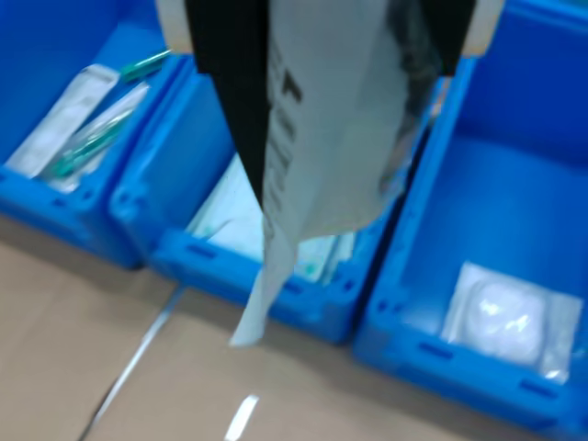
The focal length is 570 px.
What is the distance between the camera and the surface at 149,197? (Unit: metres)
0.327 m
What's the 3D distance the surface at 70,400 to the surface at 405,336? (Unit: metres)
0.214 m
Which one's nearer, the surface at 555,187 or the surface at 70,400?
the surface at 70,400
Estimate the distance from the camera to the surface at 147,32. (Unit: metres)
0.531 m
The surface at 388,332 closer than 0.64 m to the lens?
yes
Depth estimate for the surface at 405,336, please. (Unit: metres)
0.328 m
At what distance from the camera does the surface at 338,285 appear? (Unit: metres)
0.298 m
